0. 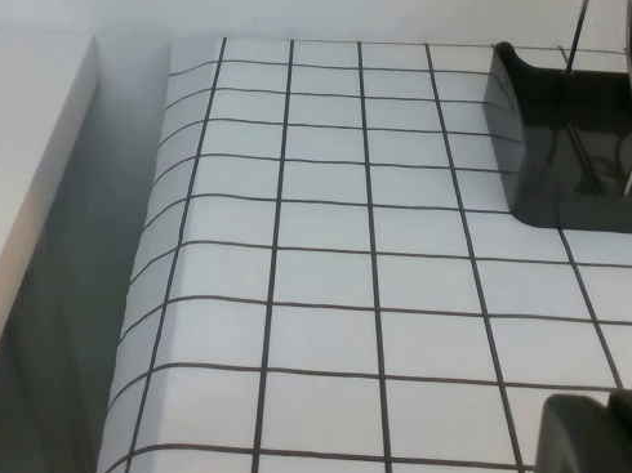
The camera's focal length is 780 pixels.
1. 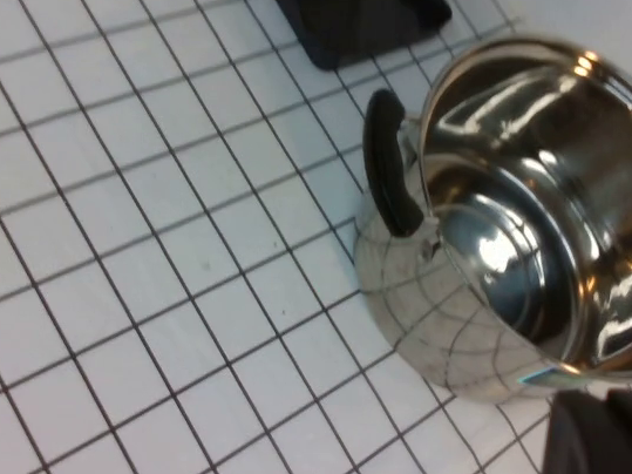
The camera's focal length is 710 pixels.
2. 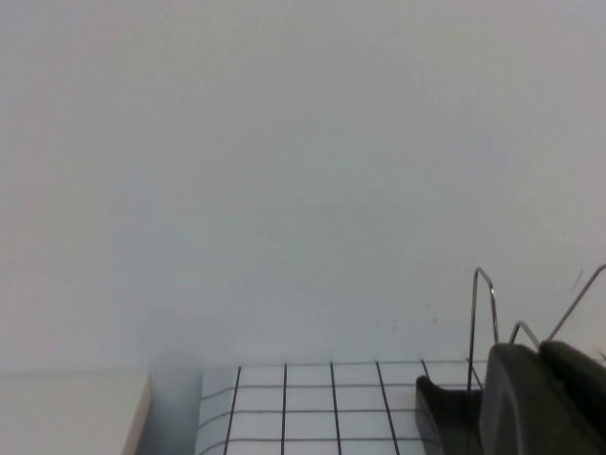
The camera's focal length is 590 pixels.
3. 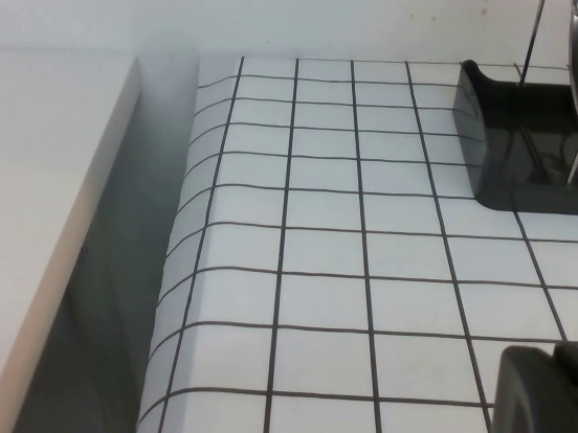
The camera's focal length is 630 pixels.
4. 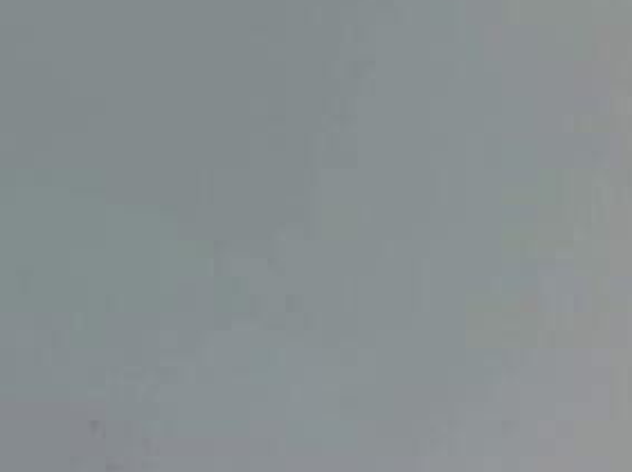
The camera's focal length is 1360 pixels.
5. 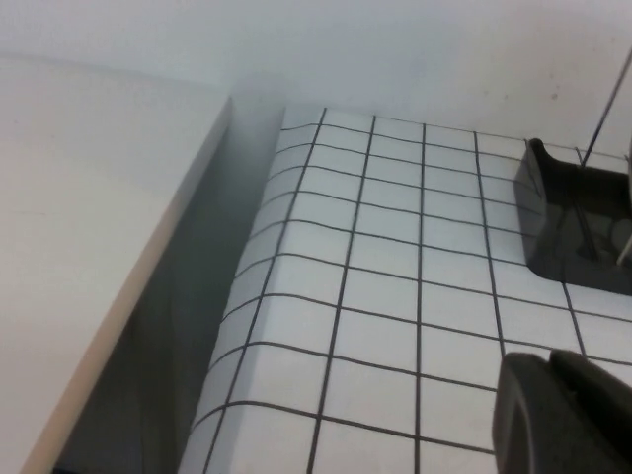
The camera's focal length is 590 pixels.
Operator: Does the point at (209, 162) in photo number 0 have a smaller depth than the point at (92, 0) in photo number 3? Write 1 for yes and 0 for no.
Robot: 1
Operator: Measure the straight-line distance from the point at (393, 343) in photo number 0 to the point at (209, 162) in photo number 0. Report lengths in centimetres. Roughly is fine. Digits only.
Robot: 17
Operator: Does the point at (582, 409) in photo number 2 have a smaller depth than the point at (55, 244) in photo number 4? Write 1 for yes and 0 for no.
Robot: 1
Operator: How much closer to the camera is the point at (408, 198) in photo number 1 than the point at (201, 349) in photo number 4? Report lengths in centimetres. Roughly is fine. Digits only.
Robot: 14
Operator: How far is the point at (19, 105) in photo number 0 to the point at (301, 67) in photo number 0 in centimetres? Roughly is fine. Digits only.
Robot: 19
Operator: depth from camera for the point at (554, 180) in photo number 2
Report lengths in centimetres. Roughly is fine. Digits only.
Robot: 57
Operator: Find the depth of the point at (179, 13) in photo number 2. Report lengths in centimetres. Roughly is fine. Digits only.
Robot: 50
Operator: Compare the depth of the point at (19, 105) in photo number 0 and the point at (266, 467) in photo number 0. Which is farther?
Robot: point at (19, 105) in photo number 0
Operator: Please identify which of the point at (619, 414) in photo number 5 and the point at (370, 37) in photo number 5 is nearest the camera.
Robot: point at (619, 414) in photo number 5
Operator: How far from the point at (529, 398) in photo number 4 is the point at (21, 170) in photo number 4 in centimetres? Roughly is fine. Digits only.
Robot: 20
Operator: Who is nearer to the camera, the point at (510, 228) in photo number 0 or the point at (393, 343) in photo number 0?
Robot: point at (393, 343) in photo number 0
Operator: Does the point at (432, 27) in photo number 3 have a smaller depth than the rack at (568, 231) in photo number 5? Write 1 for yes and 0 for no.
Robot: 0
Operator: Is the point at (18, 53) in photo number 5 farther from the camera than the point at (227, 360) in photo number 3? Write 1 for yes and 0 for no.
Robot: 1
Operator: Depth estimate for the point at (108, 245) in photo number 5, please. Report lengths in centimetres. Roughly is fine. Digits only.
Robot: 39
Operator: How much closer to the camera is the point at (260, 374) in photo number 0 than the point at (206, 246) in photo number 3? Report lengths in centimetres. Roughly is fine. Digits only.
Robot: 6
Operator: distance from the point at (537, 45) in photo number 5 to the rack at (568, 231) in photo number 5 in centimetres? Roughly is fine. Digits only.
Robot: 17
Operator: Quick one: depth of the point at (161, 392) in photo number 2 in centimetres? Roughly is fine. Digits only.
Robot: 64
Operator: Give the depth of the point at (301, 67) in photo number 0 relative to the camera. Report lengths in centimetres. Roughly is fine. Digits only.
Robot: 55
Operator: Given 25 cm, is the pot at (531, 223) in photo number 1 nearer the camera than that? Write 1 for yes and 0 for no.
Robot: 0
